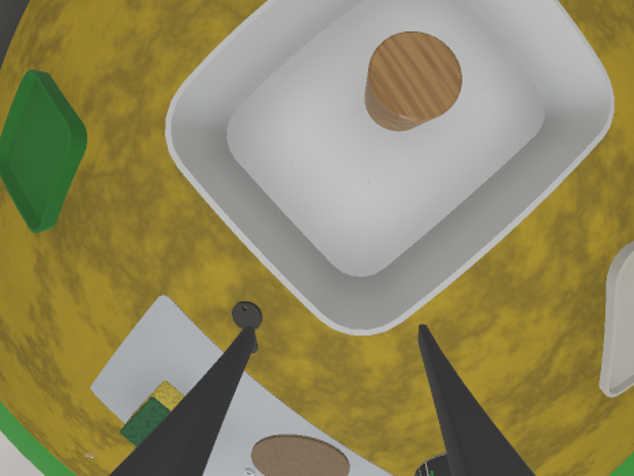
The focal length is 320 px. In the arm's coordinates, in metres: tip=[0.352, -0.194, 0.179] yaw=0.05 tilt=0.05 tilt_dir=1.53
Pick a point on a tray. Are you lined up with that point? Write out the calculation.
Tray: pixel (40, 150)
Going straight down, the gripper lands at: (343, 256)
Offset right in the picture ≈ -0.275 m
Offset up in the picture ≈ 0.098 m
Picture right, in the arm's axes = (cos(yaw), sin(yaw)) = (cos(0.05), sin(0.05)) = (0.999, 0.050)
Picture up, in the arm's axes = (-sin(yaw), cos(yaw)) = (-0.050, 0.999)
Move = offset right * picture right + offset up * picture up = -0.275 * (0.999, 0.050) + 0.098 * (-0.050, 0.999) = (-0.280, 0.084) m
Target = tip + move = (0.352, -0.194) + (-0.280, 0.084) = (0.072, -0.110) m
Length of the move = sqrt((-0.280)^2 + 0.084^2) = 0.292 m
Lined up (within 0.02 m)? 0.292 >= 0.02, so no
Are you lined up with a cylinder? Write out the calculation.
Cylinder: pixel (411, 81)
Going straight down, the gripper lands at: (343, 256)
Offset right in the picture ≈ 0.033 m
Offset up in the picture ≈ 0.093 m
Picture right, in the arm's axes = (cos(yaw), sin(yaw)) = (cos(0.05), sin(0.05)) = (0.999, 0.050)
Picture up, in the arm's axes = (-sin(yaw), cos(yaw)) = (-0.050, 0.999)
Move = offset right * picture right + offset up * picture up = 0.033 * (0.999, 0.050) + 0.093 * (-0.050, 0.999) = (0.028, 0.095) m
Target = tip + move = (0.352, -0.194) + (0.028, 0.095) = (0.380, -0.099) m
Length of the move = sqrt(0.028^2 + 0.095^2) = 0.099 m
Lined up (within 0.02 m)? 0.099 >= 0.02, so no
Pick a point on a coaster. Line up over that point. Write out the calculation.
Coaster: pixel (300, 461)
Going straight down, the gripper lands at: (343, 256)
Offset right in the picture ≈ -0.052 m
Offset up in the picture ≈ -0.211 m
Picture right, in the arm's axes = (cos(yaw), sin(yaw)) = (cos(0.05), sin(0.05)) = (0.999, 0.050)
Picture up, in the arm's axes = (-sin(yaw), cos(yaw)) = (-0.050, 0.999)
Move = offset right * picture right + offset up * picture up = -0.052 * (0.999, 0.050) + (-0.211) * (-0.050, 0.999) = (-0.041, -0.213) m
Target = tip + move = (0.352, -0.194) + (-0.041, -0.213) = (0.311, -0.407) m
Length of the move = sqrt((-0.041)^2 + (-0.213)^2) = 0.217 m
Lined up before the move (within 0.02 m)? 0.217 >= 0.02, so no
